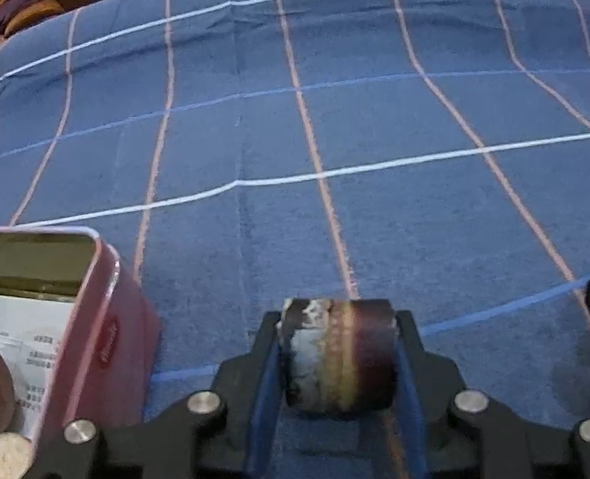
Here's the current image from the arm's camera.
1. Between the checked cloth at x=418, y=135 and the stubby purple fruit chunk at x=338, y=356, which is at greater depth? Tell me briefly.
It's the checked cloth.
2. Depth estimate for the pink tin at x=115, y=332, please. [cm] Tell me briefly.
About 12.1 cm from the camera.
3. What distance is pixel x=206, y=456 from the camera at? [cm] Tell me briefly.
Its depth is about 7.0 cm.
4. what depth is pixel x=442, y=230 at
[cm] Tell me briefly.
17.1 cm.
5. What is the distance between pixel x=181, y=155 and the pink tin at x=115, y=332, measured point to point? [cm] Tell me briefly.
Roughly 12.8 cm in a straight line.
